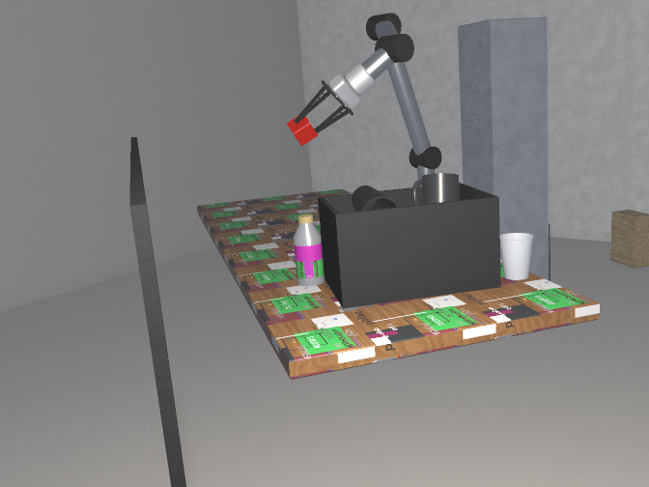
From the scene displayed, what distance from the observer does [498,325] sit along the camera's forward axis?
1093 mm

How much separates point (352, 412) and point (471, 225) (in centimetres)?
122.1

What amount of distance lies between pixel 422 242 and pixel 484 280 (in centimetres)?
14.4

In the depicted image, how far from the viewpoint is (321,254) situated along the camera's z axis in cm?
137.8

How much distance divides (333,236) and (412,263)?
5.89 inches

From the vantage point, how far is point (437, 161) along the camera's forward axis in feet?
5.414

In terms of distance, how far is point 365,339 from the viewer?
1.068m

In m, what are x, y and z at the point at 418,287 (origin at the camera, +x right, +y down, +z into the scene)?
(0.170, 0.079, 1.238)

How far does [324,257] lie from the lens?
1374 millimetres

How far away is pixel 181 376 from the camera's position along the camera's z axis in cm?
270.5

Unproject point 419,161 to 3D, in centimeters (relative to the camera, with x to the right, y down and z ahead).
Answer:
(22.9, -19.6, 164.8)

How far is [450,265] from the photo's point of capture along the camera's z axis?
1239 mm

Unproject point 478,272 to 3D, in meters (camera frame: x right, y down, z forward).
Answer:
(0.282, 0.052, 1.251)

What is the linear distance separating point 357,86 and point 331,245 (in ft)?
1.124

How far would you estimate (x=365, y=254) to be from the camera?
3.964 ft

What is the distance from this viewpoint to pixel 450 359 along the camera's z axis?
262.5 centimetres

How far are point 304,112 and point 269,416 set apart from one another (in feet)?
4.079

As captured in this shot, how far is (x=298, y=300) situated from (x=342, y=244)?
6.24 inches
